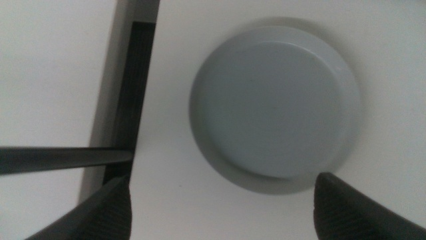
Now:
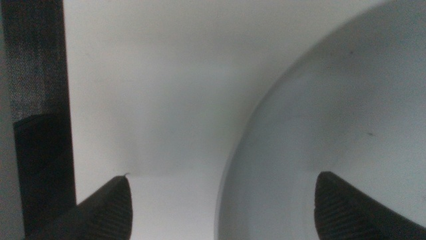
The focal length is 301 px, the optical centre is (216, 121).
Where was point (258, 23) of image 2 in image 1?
[222, 43]
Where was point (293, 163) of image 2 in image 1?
[231, 96]
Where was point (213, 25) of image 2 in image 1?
[206, 43]
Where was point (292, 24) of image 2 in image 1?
[234, 44]
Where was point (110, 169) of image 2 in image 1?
[162, 90]
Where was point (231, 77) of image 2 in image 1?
[211, 61]
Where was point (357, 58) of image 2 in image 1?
[258, 58]
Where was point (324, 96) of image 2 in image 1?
[245, 71]
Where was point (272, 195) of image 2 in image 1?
[222, 108]
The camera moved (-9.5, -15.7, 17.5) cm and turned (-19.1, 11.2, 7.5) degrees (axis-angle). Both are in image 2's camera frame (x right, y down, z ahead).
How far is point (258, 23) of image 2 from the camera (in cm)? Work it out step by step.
In image 1: (222, 43)
Lens distortion: small
Without the rotation = (222, 43) rotated by (19.1, -11.2, -7.5) degrees = (139, -78)
Shift in x = 139 − 258 = -119 px
Pixels from centre = 139 − 216 = -77 px
Depth = (focal length × move right − pixels from centre × move ahead) ÷ shift = (301 × (-9.5) − (-77) × 17.5) ÷ (-119) = (-2859.5 − (-1347.5)) ÷ (-119) = -1512 ÷ (-119) = 12.7 cm
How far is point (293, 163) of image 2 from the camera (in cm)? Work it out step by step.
In image 1: (231, 96)
Lens distortion: small
Without the rotation = (231, 96) rotated by (19.1, -11.2, -7.5) degrees = (159, -11)
Shift in y = -11 − 163 = -174 px
Pixels from centre = -11 − 121 = -132 px
Depth = (focal length × move down − pixels from centre × move ahead) ÷ shift = (301 × (-15.7) − (-132) × 17.5) ÷ (-174) = (-4725.7 − (-2310)) ÷ (-174) = -2415.7 ÷ (-174) = 13.9 cm
